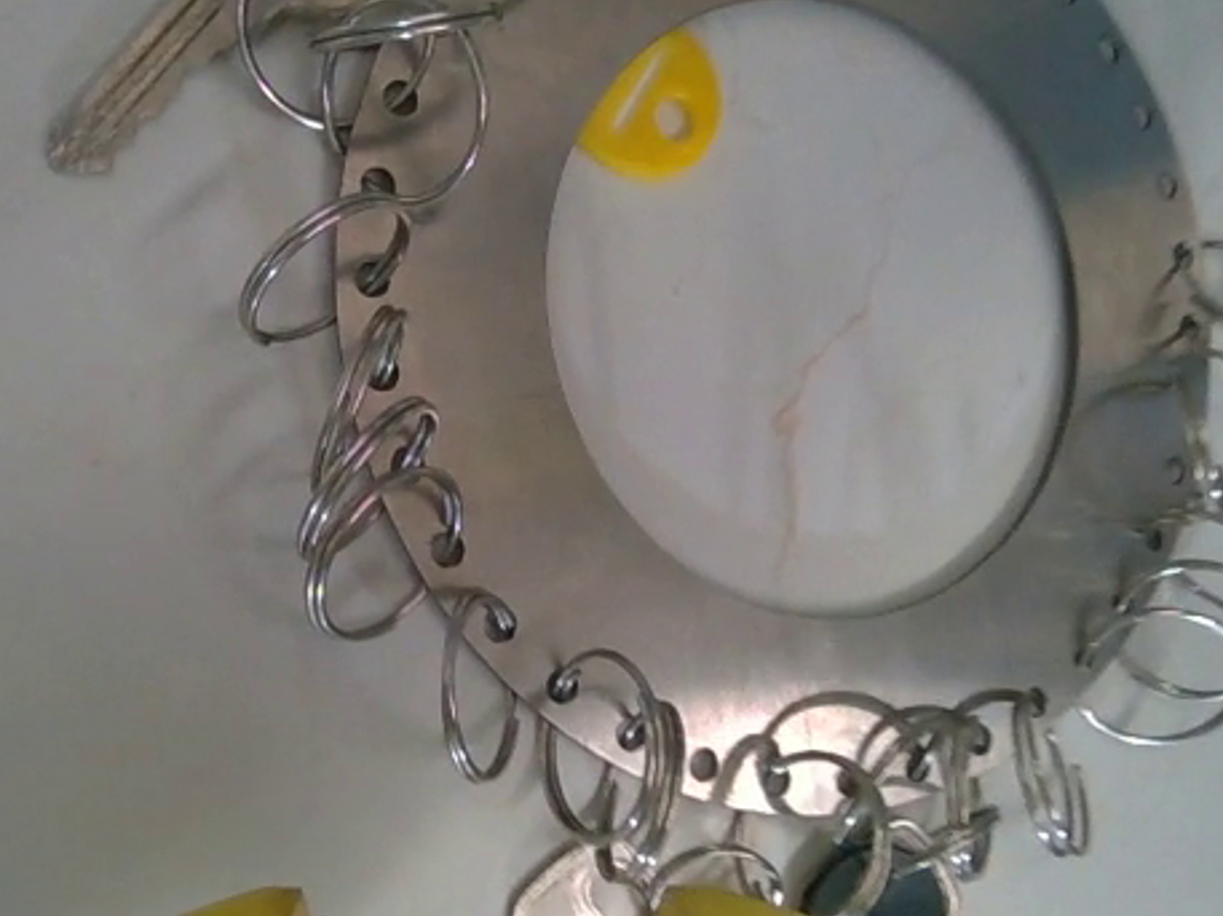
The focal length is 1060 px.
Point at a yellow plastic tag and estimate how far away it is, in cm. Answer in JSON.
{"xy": [654, 124], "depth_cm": 14.1}
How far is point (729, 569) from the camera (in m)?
0.143
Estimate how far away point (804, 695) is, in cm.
14.6
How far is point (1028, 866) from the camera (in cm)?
15.7
